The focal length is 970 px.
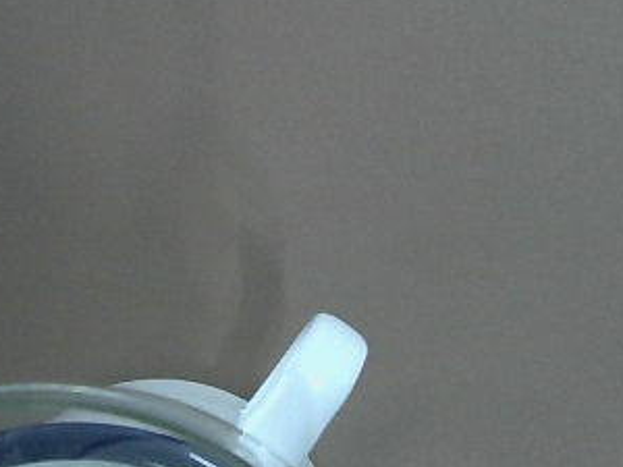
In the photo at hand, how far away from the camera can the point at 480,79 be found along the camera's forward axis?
0.27 meters

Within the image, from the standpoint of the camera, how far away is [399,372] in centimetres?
27.4

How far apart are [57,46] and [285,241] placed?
0.278 ft

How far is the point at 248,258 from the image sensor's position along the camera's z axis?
0.27 metres

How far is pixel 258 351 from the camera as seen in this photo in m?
0.27

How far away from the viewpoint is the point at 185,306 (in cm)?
27.4

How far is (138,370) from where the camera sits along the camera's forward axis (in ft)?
0.90

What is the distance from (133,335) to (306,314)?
4.9 centimetres

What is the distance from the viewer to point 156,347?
274 millimetres

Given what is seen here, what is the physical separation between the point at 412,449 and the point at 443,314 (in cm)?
3.9

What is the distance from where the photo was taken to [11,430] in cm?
18.2

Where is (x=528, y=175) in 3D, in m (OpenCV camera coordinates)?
(0.062, -0.017, 0.274)

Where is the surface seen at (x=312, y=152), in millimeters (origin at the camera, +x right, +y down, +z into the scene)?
(0, -23, 274)

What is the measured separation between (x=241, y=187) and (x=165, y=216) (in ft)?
0.08

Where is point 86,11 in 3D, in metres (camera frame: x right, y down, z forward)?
(-0.064, -0.063, 0.273)

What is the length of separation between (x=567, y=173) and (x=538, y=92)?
0.081 feet

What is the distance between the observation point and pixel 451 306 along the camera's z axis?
27.4 centimetres

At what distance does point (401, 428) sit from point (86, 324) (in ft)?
0.31
